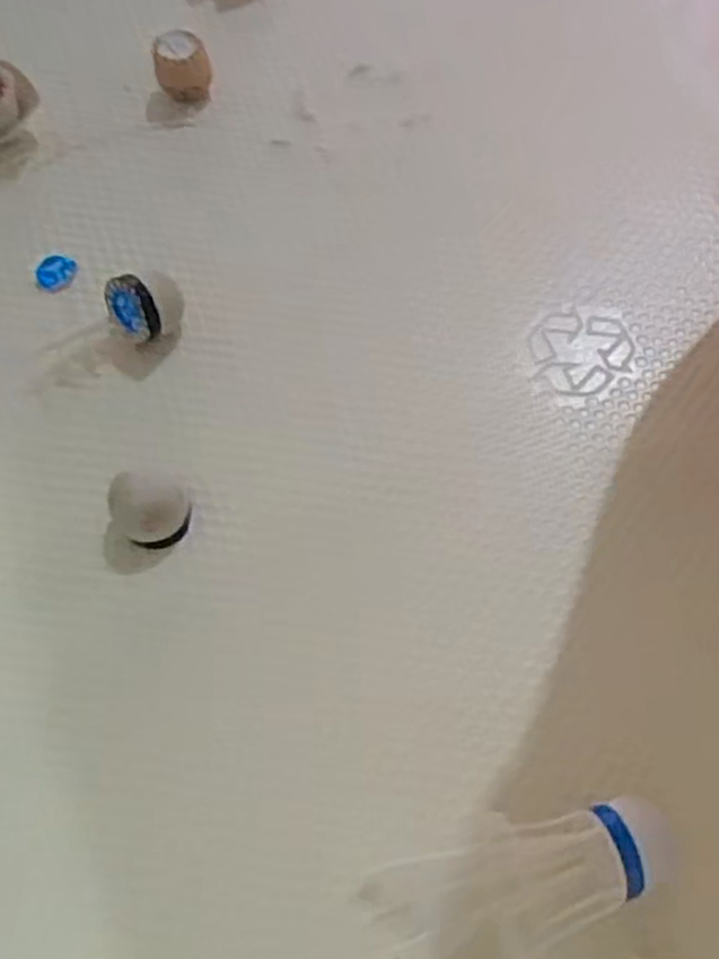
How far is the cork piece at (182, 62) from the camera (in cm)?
38.9
